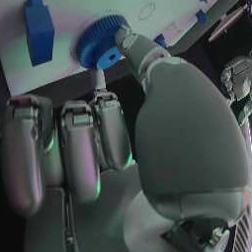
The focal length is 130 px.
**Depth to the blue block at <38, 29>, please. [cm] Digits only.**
4.5

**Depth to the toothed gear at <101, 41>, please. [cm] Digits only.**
10.7

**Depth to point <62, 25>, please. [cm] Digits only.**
7.7

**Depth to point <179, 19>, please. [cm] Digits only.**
19.6

